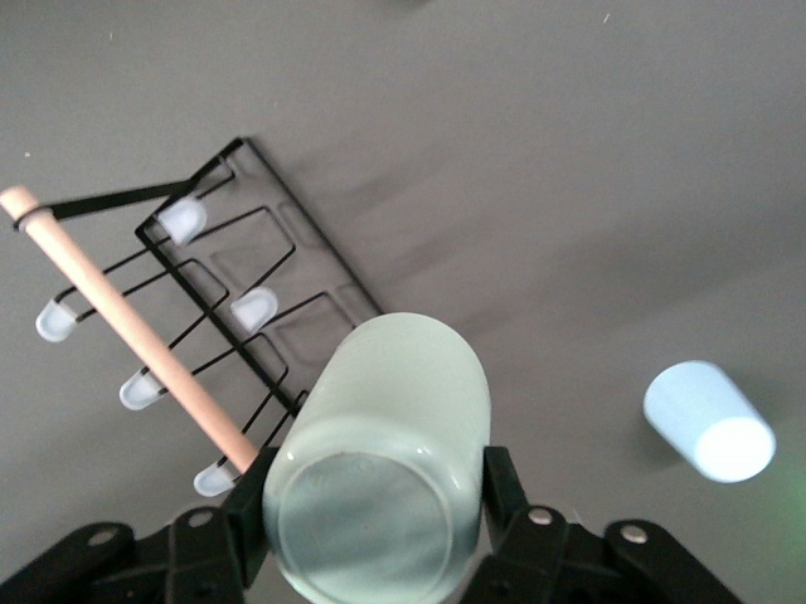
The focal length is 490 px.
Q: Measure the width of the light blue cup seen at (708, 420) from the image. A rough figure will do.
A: approximately 7cm
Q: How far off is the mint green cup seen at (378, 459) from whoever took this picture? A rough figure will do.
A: approximately 11cm
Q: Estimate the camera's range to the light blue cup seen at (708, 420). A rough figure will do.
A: approximately 37cm
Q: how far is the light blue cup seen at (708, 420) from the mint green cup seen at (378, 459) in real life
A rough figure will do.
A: approximately 35cm
